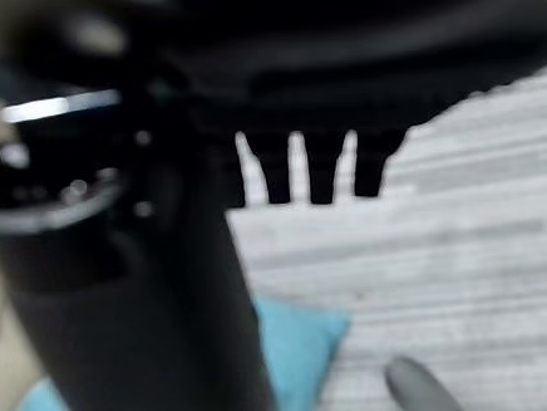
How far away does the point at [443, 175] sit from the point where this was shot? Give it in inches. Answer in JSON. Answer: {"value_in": 25.4}
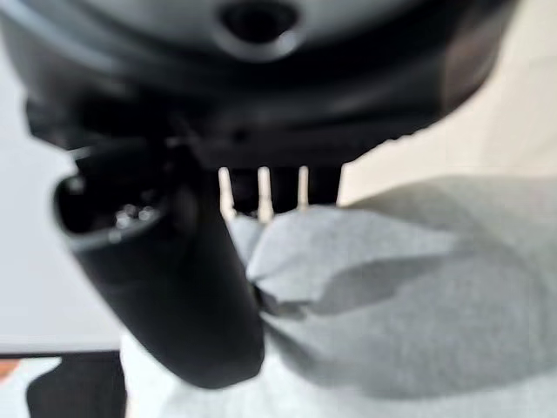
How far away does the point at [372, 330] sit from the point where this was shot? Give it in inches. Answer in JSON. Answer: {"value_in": 3.5}
